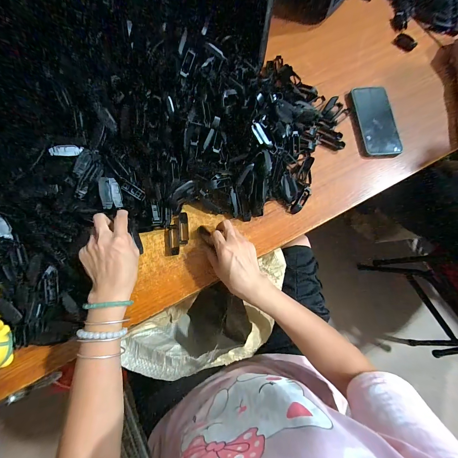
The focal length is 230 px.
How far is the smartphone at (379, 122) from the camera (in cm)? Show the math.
Opposite edges: (364, 87), (385, 157)
Physical size across the line of sight ≈ 15.4 cm
Size in pixels = √((385 − 364)² + (157 − 87)²) = 73 px
Depth = focal length × physical size ÷ size in pixels = 230 × 15.4 ÷ 73 = 48.5 cm
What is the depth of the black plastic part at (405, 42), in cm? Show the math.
Opposite edges: (396, 36), (413, 49)
Physical size across the line of sight ≈ 5.2 cm
Size in pixels = √((413 − 396)² + (49 − 36)²) = 21 px
Depth = focal length × physical size ÷ size in pixels = 230 × 5.2 ÷ 21 = 57.0 cm
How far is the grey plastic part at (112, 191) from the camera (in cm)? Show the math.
Opposite edges: (104, 177), (111, 209)
Physical size across the line of sight ≈ 5.2 cm
Size in pixels = √((111 − 104)² + (209 − 177)²) = 33 px
Depth = focal length × physical size ÷ size in pixels = 230 × 5.2 ÷ 33 = 36.2 cm
